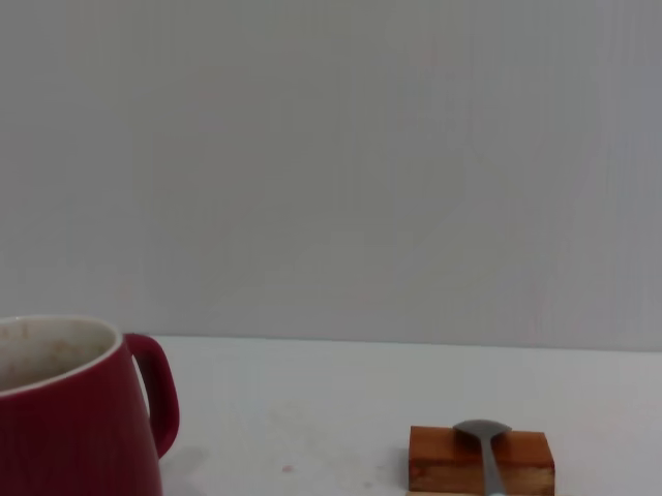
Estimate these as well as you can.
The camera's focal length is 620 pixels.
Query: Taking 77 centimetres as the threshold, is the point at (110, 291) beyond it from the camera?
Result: No.
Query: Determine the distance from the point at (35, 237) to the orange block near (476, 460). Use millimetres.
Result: 363 millimetres.
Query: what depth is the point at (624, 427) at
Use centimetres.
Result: 33 centimetres.
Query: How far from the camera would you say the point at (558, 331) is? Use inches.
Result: 17 inches.
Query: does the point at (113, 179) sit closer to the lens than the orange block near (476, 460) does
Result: No.
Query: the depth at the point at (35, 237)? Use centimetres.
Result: 47 centimetres.
